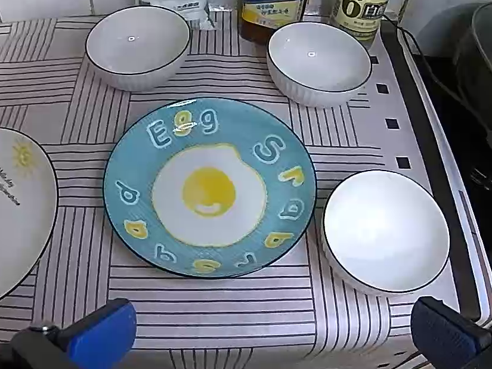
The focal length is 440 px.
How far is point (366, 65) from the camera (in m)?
0.506
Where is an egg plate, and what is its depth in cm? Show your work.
Pixel: (207, 183)
Opposite edges: (104, 188), (315, 188)
Size in the image = 315 - 104 = 211 px
Actual size: about 20.2 cm
Depth = focal length * actual size / size in the image = 440 * 20.2 / 211 = 42.1 cm
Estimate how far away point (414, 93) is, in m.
0.555
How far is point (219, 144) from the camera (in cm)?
45.4
